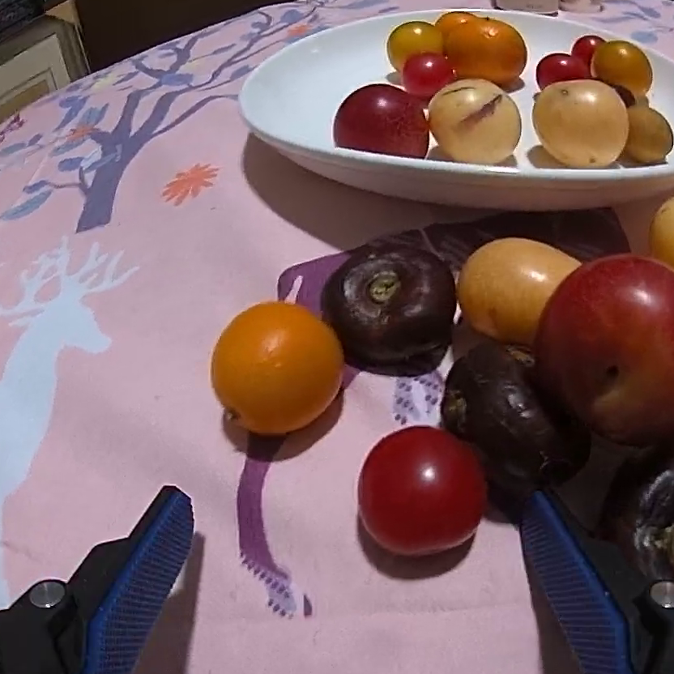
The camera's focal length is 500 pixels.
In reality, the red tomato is 3 cm wide.
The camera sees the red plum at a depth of 8 cm.
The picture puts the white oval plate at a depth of 24 cm.
